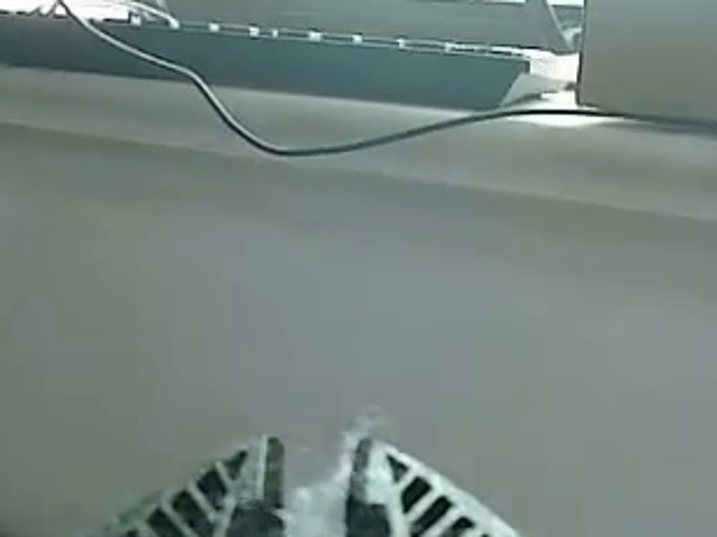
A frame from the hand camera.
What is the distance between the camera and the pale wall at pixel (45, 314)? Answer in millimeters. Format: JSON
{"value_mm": 570}
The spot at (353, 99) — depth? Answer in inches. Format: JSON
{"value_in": 17.2}
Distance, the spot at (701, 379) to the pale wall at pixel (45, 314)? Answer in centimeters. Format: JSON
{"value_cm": 34.3}
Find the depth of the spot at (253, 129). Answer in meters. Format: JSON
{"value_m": 0.453}
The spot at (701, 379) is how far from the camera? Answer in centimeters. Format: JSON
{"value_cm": 40.8}
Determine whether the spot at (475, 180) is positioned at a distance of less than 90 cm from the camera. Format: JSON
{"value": true}
